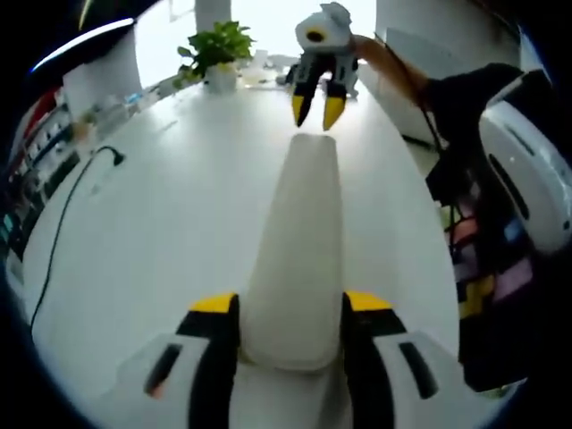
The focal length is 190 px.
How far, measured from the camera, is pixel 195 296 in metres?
0.126

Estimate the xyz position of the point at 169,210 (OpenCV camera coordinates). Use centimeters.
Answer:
(-14.4, -0.3, 18.7)

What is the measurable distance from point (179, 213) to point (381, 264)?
21.2 cm

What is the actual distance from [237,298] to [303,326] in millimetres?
45

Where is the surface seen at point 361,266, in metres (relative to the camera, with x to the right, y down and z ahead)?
(0.058, 0.045, 0.144)

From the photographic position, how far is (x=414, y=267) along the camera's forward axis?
0.456 feet

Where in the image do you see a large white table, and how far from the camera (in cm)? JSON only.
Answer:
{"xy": [179, 232], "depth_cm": 16.7}

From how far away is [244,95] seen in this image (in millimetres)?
557

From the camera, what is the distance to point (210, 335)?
6.7cm

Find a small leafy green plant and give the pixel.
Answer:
[214,46]

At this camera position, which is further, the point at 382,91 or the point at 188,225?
the point at 382,91

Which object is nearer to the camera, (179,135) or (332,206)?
(332,206)

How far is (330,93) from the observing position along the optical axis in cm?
21.0

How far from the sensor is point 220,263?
14.7cm

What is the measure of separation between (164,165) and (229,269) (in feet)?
0.768

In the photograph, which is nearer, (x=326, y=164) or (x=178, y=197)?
(x=326, y=164)

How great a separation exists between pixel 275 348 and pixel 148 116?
2.999 feet

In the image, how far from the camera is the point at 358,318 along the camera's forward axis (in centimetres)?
8.2

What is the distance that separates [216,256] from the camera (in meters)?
0.150
